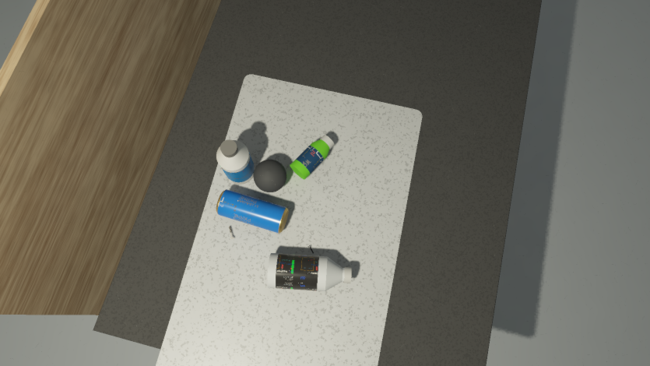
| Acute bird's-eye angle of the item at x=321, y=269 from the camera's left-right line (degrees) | 4° |
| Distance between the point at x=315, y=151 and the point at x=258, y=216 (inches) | 6.9 in |
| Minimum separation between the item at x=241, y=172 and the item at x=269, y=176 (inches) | 0.2 in |
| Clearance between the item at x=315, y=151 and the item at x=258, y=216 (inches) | 2.8 in |
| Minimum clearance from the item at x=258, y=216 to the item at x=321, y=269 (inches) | 1.6 in |
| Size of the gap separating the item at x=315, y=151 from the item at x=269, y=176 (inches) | 0.5 in |
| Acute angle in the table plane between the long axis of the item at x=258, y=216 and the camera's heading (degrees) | 77° |
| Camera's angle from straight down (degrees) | 16° |
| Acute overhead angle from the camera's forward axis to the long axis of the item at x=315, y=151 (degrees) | 39° |
